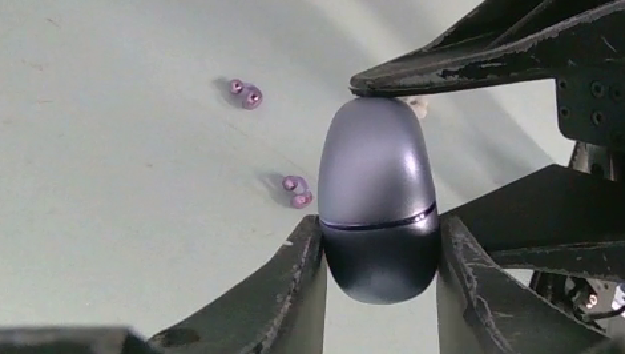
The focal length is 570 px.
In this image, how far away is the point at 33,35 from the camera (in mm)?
435

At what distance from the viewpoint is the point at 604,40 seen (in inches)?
5.04

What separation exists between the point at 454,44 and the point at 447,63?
24 millimetres

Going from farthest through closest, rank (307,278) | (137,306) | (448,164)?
(448,164) > (137,306) > (307,278)

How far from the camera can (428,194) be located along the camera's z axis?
132 mm

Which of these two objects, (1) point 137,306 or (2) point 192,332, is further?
(1) point 137,306

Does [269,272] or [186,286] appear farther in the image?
[186,286]

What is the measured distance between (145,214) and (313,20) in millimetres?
255

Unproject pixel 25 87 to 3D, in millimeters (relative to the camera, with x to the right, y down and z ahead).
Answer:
(-194, -62, 420)

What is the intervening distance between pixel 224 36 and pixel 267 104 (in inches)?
2.79

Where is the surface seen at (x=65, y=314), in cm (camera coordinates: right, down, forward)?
(-15.0, 8.4, 37.9)

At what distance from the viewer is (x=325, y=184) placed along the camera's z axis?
0.14 m

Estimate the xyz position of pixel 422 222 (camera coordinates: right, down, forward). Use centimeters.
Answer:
(2.5, 1.0, 13.0)

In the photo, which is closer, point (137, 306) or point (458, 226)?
point (458, 226)

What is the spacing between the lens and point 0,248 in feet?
1.24

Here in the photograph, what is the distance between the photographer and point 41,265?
0.38m

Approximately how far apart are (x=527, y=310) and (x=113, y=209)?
0.37 meters

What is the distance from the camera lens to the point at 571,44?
0.431 feet

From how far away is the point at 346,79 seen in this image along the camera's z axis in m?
0.55

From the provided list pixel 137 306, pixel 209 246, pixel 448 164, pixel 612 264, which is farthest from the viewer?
pixel 448 164

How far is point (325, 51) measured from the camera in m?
0.55

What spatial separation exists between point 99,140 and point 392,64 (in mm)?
320

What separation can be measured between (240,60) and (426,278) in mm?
403
